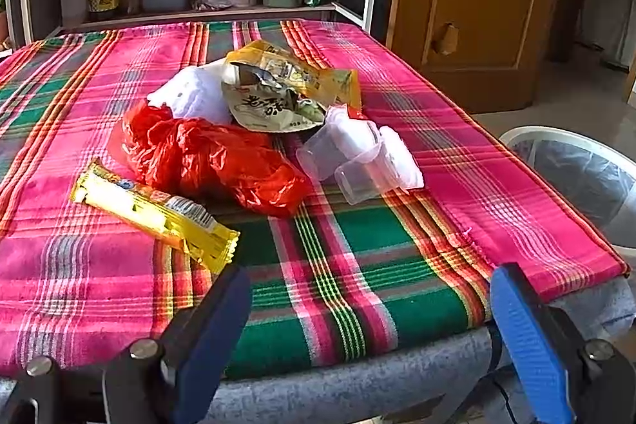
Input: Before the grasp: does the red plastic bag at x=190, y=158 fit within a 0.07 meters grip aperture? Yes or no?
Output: Yes
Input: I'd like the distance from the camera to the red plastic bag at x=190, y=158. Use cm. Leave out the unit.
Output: 20.6
